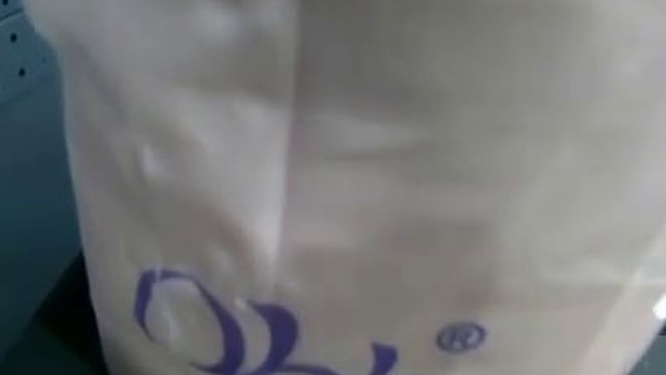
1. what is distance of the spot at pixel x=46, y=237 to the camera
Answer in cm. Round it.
25 cm
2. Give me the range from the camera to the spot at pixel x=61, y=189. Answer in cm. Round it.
28 cm
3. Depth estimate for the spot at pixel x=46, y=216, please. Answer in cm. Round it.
27 cm
